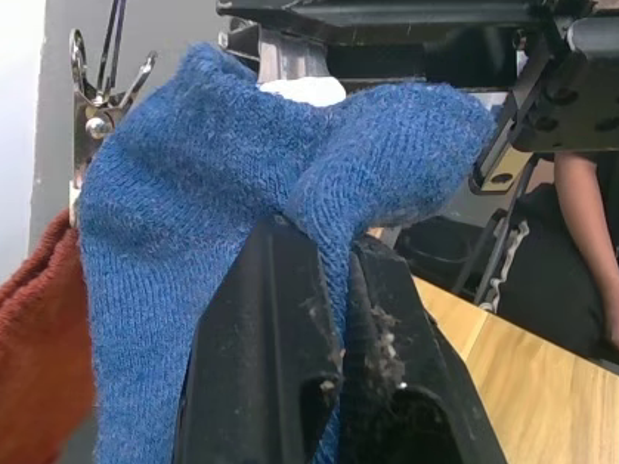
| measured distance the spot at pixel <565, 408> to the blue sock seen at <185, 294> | 50.6 cm |
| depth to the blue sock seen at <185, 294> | 10.3 cm |
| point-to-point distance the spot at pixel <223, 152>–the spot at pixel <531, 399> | 50.1 cm |
